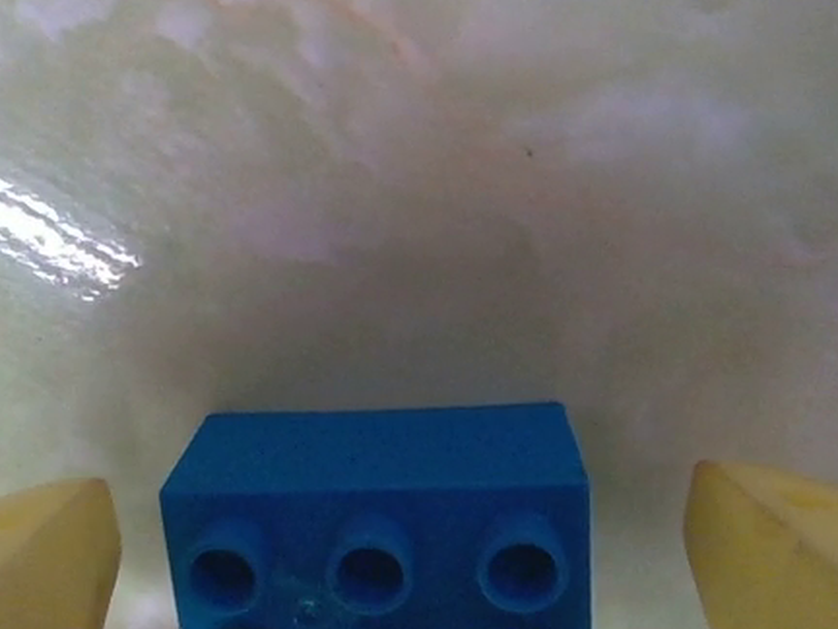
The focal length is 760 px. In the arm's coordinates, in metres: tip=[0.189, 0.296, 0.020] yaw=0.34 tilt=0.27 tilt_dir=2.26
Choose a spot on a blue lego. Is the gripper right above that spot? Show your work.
Blue lego: pixel (375, 538)
Going straight down, the gripper lands at: (399, 505)
Error right in the picture ≈ -0.001 m
Error up in the picture ≈ 0.005 m, ignoring height (the point only appears below the landing spot because of the viewpoint)
Picture right, in the arm's axes = (cos(yaw), sin(yaw)) = (cos(0.34), sin(0.34)) = (0.943, 0.333)
Picture up, in the arm's axes = (-sin(yaw), cos(yaw)) = (-0.333, 0.943)
Move = error right * picture right + error up * picture up = -0.001 * (0.943, 0.333) + 0.005 * (-0.333, 0.943) = (-0.003, 0.004) m
Goal = tip + move = (0.189, 0.296) + (-0.003, 0.004) = (0.186, 0.300) m
Length of the move = sqrt((-0.003)^2 + 0.004^2) = 0.005 m
Lined up (within 0.02 m)? 0.005 < 0.02, so yes
